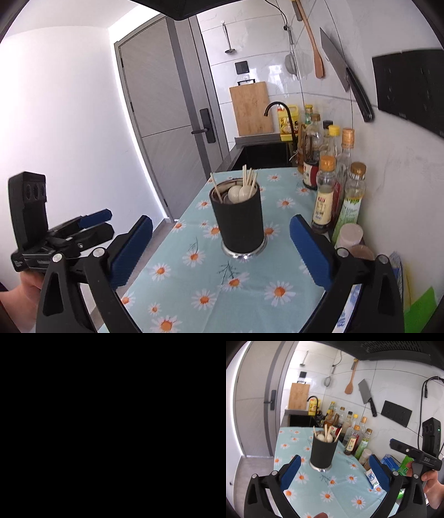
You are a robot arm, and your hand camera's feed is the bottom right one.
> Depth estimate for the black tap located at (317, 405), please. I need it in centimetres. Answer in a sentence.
In this image, the depth of the black tap located at (317, 405) is roughly 101.3 centimetres.
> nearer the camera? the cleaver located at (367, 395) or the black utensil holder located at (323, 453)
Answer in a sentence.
Between the cleaver located at (367, 395) and the black utensil holder located at (323, 453), the one that comes first in depth is the black utensil holder.
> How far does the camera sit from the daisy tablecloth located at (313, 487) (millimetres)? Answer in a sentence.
The camera sees the daisy tablecloth located at (313, 487) at a depth of 271 millimetres.
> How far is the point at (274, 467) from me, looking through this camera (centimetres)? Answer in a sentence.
From where the picture was taken, the point at (274, 467) is about 28.1 centimetres away.
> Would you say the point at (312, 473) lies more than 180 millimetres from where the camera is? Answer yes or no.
Yes
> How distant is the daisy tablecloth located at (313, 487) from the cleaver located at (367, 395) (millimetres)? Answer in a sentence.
The distance separating the cleaver located at (367, 395) and the daisy tablecloth located at (313, 487) is roughly 592 millimetres.
